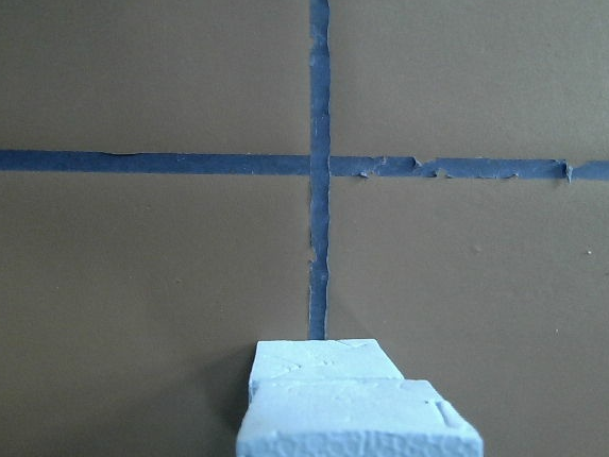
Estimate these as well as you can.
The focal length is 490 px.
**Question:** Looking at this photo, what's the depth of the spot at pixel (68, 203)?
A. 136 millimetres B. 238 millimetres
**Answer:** B

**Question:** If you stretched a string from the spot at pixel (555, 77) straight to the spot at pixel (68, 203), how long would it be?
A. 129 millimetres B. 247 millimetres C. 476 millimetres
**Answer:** B

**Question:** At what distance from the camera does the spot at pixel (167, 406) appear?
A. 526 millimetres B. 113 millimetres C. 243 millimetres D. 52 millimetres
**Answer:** C

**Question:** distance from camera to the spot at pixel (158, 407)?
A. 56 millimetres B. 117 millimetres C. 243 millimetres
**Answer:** C

